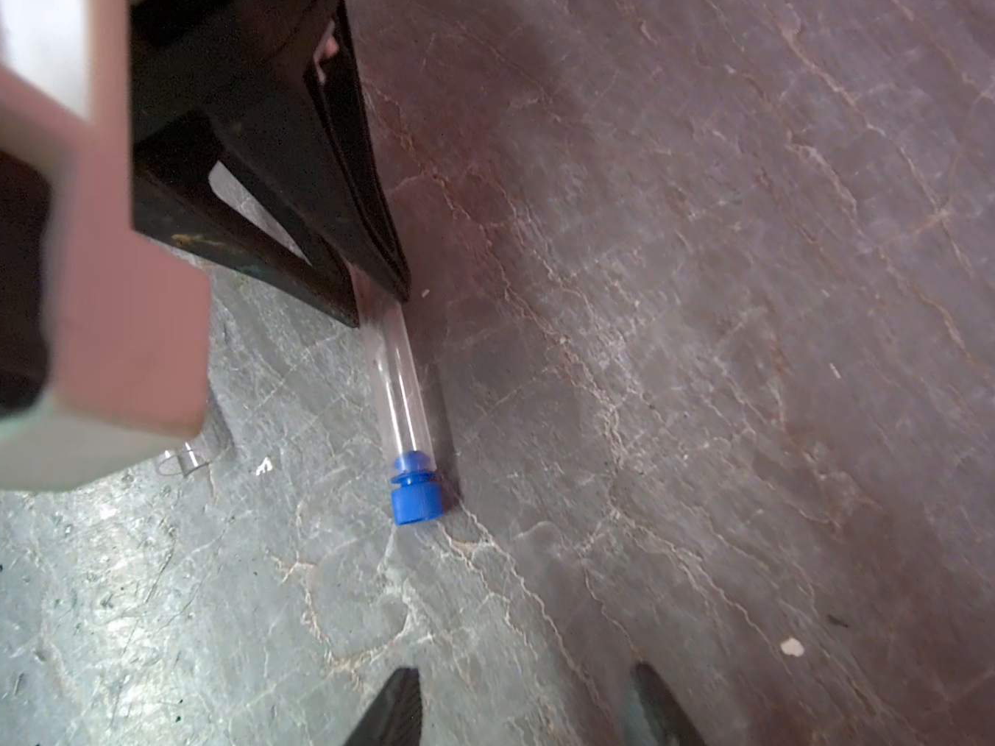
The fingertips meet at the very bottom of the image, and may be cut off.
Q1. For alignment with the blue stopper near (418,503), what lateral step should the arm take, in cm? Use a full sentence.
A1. In the left-right direction, the blue stopper near (418,503) is displaced from the claw by 3.3 centimetres left.

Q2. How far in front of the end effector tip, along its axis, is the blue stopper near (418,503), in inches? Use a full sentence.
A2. The approach depth from the fingertips to the blue stopper near (418,503) is about 2.7 inches.

